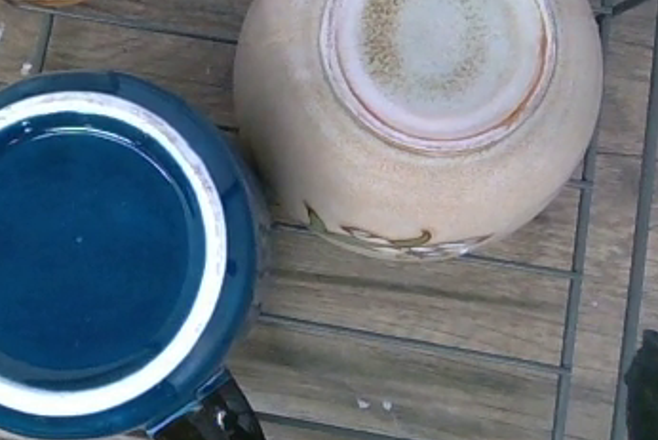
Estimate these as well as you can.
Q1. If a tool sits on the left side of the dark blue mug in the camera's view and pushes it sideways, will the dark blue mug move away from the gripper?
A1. no

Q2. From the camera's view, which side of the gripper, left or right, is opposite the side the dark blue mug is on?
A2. right

